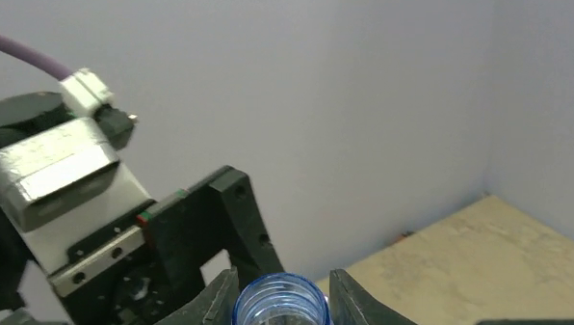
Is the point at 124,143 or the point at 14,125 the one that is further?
the point at 14,125

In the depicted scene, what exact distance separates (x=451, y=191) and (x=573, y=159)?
232 millimetres

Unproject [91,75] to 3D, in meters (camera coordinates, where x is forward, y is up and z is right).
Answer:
(0.196, 0.040, -0.091)

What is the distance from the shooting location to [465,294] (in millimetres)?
691

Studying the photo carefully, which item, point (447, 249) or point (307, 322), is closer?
point (307, 322)

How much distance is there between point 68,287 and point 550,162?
2.580ft

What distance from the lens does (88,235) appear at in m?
0.20

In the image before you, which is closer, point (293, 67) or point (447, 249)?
point (293, 67)

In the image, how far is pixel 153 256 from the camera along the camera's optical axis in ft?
0.73

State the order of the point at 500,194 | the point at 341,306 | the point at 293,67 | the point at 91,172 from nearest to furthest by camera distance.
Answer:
the point at 341,306, the point at 91,172, the point at 293,67, the point at 500,194

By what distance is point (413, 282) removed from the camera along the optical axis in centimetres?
73.9

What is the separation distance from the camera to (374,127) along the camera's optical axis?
731mm

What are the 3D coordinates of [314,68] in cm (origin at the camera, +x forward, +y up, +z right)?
(64.6, 14.3, 4.2)

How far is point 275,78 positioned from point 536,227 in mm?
574

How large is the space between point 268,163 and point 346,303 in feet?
1.90

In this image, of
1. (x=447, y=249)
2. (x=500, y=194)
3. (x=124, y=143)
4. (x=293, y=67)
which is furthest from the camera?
(x=500, y=194)

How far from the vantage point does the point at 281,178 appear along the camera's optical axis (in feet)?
2.30

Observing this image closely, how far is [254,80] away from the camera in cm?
61.7

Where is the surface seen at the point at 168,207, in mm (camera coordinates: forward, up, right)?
(219, -24, -62)

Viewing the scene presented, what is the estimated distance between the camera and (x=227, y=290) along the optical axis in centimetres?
11.3

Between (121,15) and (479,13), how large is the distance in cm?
57.3

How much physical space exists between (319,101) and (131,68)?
28.2cm

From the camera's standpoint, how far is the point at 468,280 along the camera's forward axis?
2.350ft
